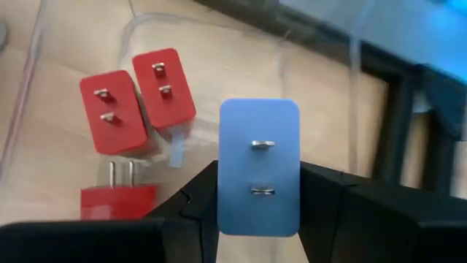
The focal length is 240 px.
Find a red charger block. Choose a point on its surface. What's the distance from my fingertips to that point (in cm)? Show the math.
Where the fingertips would meet: at (256, 172), depth: about 10.9 cm
Red charger block: at (120, 136), depth: about 13.3 cm
Ahead = object depth - fingertip depth = 13.3 - 10.9 = 2.4 cm
Right of the fingertips: about -7.4 cm
Down from the fingertips: about -1.6 cm
Distance = sqrt(ahead^2 + right^2 + down^2) = sqrt(2.4^2 + (-7.4)^2 + (-1.6)^2) = 7.9 cm
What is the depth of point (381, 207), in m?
0.04
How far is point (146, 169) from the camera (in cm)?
18.8
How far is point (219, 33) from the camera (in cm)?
21.8
